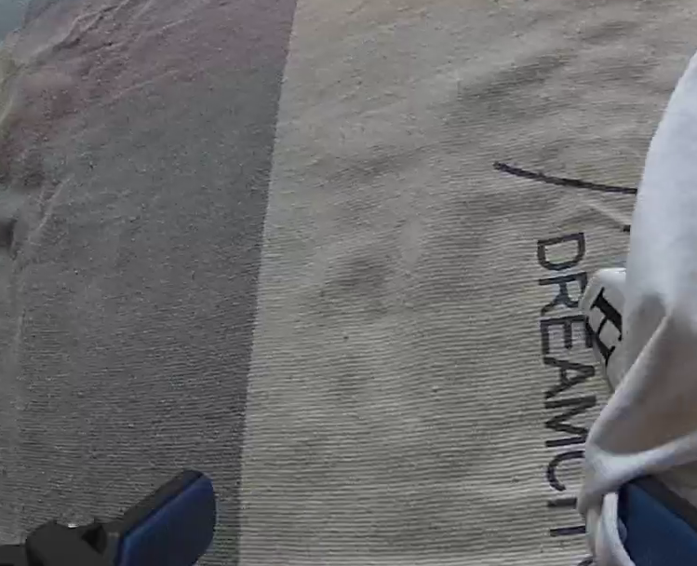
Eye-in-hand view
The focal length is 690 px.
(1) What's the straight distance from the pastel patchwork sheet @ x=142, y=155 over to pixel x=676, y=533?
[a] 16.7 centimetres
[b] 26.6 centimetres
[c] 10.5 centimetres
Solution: [b]
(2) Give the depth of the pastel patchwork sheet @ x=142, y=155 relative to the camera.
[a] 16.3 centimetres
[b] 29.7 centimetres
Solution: [b]
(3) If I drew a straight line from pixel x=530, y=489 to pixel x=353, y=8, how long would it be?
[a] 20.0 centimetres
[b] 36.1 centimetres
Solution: [a]
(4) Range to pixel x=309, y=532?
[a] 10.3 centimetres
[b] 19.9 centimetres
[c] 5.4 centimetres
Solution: [b]
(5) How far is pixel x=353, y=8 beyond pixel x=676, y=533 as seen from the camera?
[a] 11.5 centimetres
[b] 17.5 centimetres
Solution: [b]
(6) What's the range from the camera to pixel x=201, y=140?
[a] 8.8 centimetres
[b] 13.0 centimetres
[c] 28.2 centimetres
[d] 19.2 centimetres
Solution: [c]
